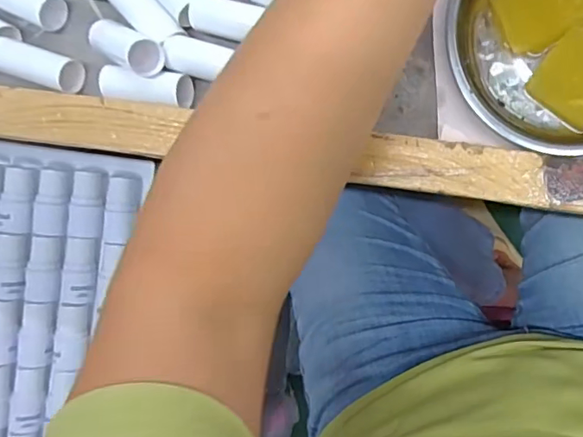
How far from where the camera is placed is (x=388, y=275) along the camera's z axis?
0.459 metres

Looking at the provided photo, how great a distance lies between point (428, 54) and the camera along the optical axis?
0.964ft

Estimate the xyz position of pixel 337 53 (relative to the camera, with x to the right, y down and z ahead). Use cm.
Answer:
(2.0, -6.5, 21.2)

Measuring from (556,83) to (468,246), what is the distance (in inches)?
16.90

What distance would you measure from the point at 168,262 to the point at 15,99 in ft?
0.582

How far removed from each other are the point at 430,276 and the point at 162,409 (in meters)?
0.319

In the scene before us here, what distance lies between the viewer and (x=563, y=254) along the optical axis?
0.385m

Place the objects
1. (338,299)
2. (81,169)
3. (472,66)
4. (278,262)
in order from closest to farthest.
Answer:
1. (278,262)
2. (472,66)
3. (338,299)
4. (81,169)

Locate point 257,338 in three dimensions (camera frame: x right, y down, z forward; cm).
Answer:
(-1.2, 5.2, 23.6)

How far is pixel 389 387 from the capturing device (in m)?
0.385

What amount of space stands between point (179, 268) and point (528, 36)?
20.9cm

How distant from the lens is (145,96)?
12.99 inches

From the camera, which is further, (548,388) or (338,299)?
(338,299)

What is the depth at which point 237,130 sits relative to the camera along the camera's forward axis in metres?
0.210

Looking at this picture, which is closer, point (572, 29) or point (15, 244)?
point (572, 29)

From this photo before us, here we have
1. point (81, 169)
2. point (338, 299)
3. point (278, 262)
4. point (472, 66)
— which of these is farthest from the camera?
point (81, 169)

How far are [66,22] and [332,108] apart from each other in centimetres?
21.9

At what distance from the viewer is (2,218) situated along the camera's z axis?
0.514 metres

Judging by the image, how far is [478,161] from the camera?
0.267 m

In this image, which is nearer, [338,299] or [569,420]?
[569,420]

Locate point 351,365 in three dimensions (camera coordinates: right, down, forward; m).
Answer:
(0.052, 0.121, 0.429)

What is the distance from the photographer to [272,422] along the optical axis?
842mm

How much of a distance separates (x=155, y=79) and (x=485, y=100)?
0.186 metres
